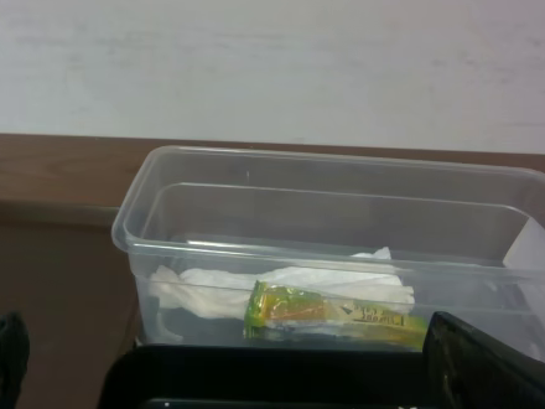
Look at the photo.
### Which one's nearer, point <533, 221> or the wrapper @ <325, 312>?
wrapper @ <325, 312>

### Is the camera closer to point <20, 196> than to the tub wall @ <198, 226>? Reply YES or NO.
NO

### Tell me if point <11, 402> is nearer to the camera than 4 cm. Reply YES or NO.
NO

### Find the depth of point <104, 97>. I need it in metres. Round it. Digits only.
0.57

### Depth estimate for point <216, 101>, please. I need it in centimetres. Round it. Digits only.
58

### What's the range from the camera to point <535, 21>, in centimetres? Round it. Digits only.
57

